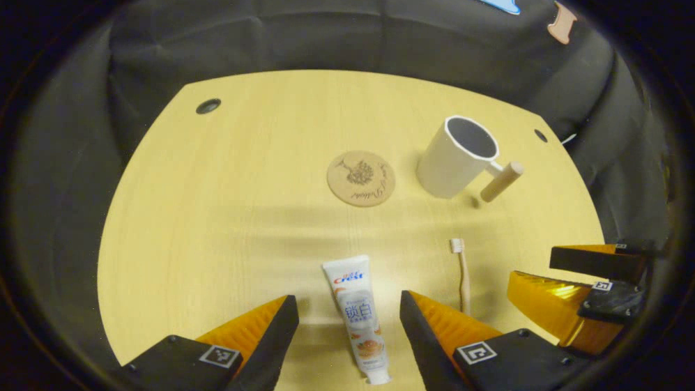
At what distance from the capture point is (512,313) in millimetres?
185

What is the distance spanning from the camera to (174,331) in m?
0.150

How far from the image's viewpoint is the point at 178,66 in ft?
1.250

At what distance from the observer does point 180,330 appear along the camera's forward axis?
152mm

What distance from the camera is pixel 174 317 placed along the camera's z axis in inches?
6.30

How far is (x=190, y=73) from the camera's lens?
0.421 metres

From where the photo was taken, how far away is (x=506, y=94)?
0.460 metres

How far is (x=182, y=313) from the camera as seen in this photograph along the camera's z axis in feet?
0.542

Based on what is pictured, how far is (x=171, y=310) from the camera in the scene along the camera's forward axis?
0.537 ft
